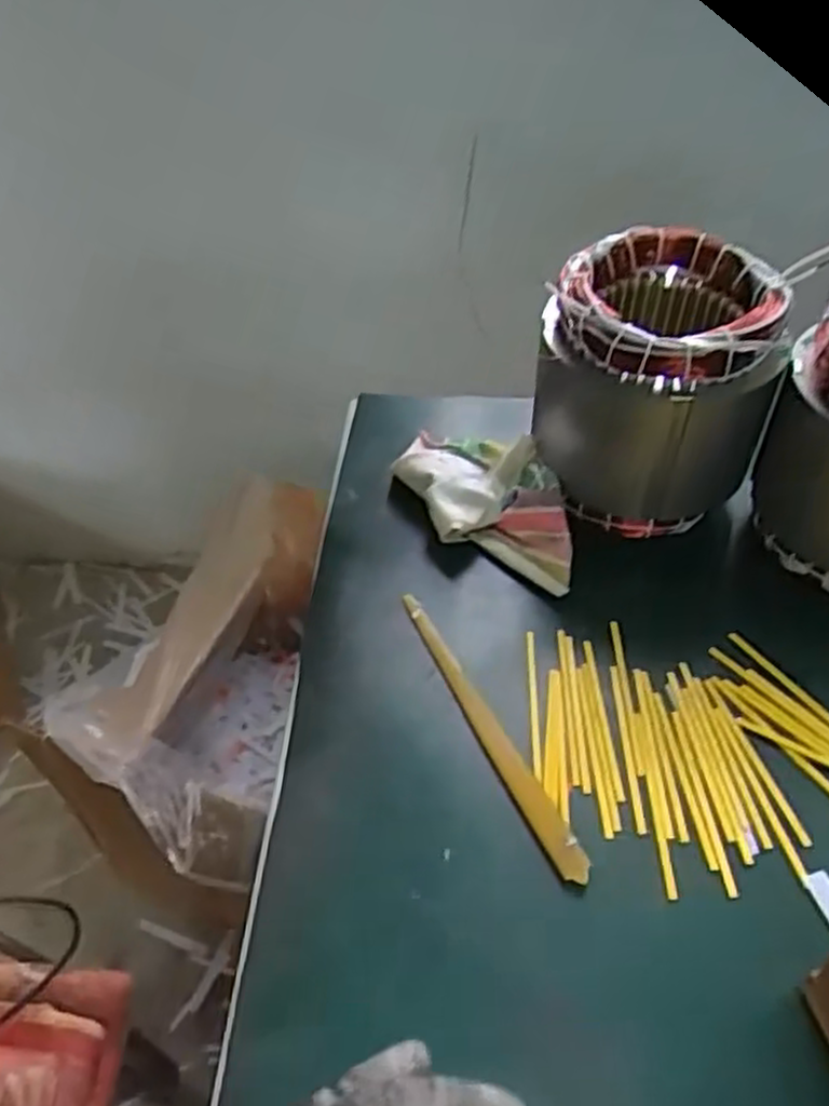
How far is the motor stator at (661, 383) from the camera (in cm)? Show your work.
Edge pixels: (661, 227), (661, 534)
Actual span ~ 21.4 cm
Span in the image = 534 - 227 = 307 px
Focal length ~ 840 px
Distance = focal length * actual span / span in the image = 840 * 21.4 / 307 = 58.6 cm
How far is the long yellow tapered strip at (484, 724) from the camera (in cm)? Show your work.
Edge pixels: (405, 595), (585, 887)
Actual span ~ 20.7 cm
Span in the image = sqrt((585 - 405)**2 + (887 - 595)**2) = 343 px
Distance = focal length * actual span / span in the image = 840 * 20.7 / 343 = 50.7 cm
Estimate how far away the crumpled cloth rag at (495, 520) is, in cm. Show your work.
Edge pixels: (392, 464), (572, 552)
Actual span ~ 14.6 cm
Span in the image = sqrt((572 - 392)**2 + (552 - 464)**2) = 200 px
Distance = focal length * actual span / span in the image = 840 * 14.6 / 200 = 61.3 cm
